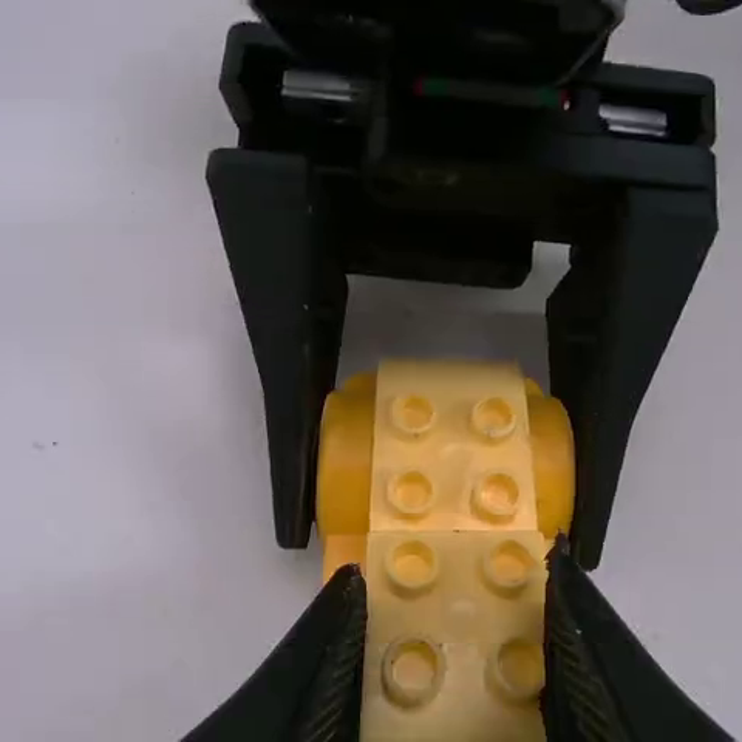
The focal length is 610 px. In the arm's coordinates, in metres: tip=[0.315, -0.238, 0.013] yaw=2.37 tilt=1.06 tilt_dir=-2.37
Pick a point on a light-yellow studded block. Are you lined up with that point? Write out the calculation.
Light-yellow studded block: pixel (456, 625)
Spot straight below the gripper: (456, 599)
Gap right in the picture ≈ -0.001 m
Gap up in the picture ≈ -0.004 m
Picture right, in the arm's axes = (cos(yaw), sin(yaw)) = (cos(2.37), sin(2.37)) = (-0.717, 0.697)
Picture up, in the arm's axes = (-sin(yaw), cos(yaw)) = (-0.697, -0.717)
Move = gap right * picture right + gap up * picture up = -0.001 * (-0.717, 0.697) + (-0.004) * (-0.697, -0.717) = (0.004, 0.002) m
Goal = tip + move = (0.315, -0.238) + (0.004, 0.002) = (0.319, -0.236) m
Distance to move = sqrt(0.004^2 + 0.002^2) = 0.004 m
Lined up (within 0.02 m)? 0.004 < 0.02, so yes
